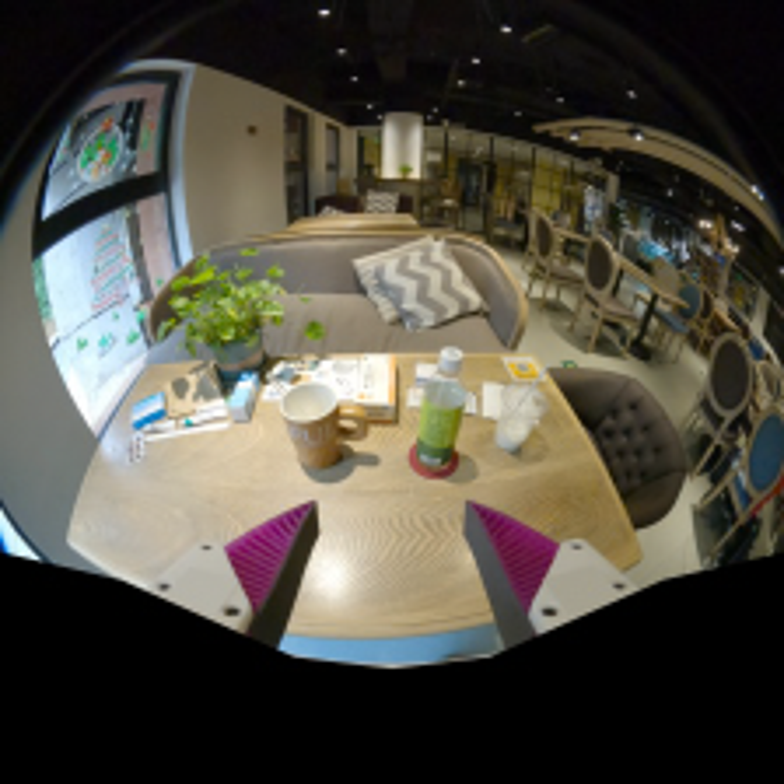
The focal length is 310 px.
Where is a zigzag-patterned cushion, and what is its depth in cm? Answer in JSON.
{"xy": [428, 288], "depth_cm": 130.1}
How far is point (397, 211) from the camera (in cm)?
359.9
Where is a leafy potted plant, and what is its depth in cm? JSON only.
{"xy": [225, 313], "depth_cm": 54.1}
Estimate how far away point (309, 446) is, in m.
0.448
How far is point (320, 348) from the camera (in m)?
1.193
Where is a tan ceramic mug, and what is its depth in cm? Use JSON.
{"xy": [323, 432], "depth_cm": 43.6}
